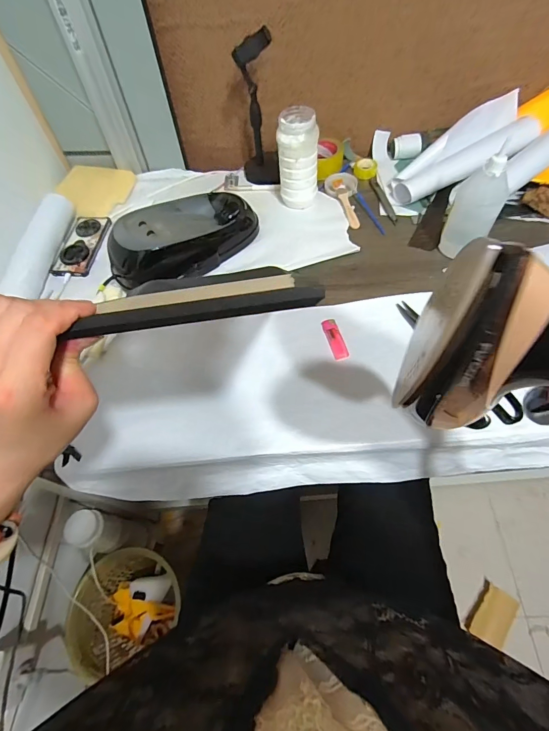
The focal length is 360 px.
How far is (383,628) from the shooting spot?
0.915ft

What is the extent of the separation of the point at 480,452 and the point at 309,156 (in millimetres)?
610

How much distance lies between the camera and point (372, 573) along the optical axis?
52.7 centimetres

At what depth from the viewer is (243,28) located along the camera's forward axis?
69.6cm

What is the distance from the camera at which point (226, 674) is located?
241 millimetres

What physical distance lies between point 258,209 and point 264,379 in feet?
1.368

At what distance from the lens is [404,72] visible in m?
0.748

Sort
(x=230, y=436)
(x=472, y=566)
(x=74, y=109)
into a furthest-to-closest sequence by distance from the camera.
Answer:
(x=472, y=566)
(x=74, y=109)
(x=230, y=436)

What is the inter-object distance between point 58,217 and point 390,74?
0.758 meters

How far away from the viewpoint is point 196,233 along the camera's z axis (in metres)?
0.694

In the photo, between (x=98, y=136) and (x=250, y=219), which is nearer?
(x=250, y=219)

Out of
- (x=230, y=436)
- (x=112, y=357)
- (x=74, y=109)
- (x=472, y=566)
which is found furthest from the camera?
(x=472, y=566)

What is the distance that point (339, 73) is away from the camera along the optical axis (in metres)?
0.749

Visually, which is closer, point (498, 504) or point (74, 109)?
point (74, 109)

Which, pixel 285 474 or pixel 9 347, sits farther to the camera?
pixel 285 474

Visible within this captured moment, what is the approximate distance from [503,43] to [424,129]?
183 millimetres

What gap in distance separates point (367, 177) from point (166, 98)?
0.461 m

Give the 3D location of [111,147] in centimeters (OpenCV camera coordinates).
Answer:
(-37.3, -50.0, 81.9)

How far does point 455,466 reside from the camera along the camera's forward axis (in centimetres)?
54.3

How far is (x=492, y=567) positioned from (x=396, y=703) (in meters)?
1.021

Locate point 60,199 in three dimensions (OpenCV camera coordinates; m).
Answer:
(-0.452, -0.351, 0.755)

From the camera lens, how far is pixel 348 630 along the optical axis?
280 millimetres

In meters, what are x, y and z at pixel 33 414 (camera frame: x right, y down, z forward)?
(-0.138, 0.028, 0.205)
